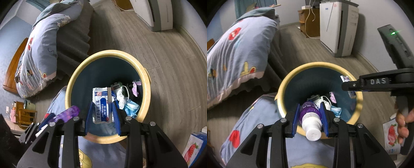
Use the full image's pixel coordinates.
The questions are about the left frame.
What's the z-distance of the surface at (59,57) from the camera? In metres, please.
About 0.330 metres from the camera.
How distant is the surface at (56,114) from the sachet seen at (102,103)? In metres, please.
About 0.317 metres.
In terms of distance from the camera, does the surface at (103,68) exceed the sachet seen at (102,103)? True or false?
True.
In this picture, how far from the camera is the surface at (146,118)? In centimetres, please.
About 33.0 centimetres.
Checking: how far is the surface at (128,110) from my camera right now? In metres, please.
0.273 metres, roughly.
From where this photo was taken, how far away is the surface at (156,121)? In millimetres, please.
Looks like 298 millimetres.
